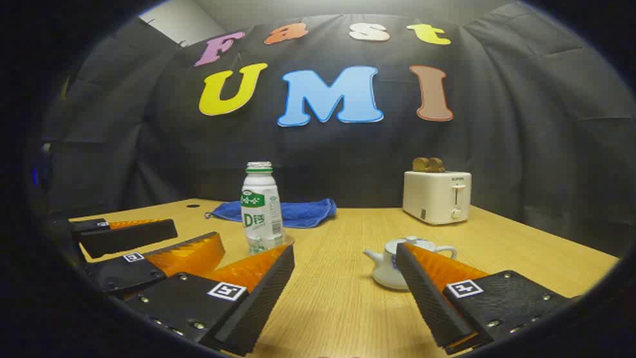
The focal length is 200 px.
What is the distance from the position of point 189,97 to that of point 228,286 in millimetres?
941

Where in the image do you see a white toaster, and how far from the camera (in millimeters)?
(437, 196), 409 millimeters

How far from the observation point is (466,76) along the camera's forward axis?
0.495 meters

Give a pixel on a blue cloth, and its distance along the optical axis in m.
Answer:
[298, 213], 0.517 m

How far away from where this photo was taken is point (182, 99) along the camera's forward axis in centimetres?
63.0

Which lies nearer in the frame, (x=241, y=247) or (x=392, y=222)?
(x=241, y=247)

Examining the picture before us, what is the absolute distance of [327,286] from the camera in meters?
0.212

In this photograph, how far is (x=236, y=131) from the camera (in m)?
0.677

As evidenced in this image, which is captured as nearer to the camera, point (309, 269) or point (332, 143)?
point (309, 269)

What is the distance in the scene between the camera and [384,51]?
1.867ft

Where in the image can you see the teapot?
(391, 264)

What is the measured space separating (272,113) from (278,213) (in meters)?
0.507

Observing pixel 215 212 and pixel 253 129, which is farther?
pixel 253 129

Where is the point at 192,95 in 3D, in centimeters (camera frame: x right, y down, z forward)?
(-59.2, -43.9, 66.0)

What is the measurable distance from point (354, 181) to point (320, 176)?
113 millimetres

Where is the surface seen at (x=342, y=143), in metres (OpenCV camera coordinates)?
(0.078, -0.130, 0.622)

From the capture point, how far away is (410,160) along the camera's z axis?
0.593 m

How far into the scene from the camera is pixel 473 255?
0.231 meters

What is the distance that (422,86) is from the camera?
1.829 ft

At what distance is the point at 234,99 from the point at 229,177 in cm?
35.5
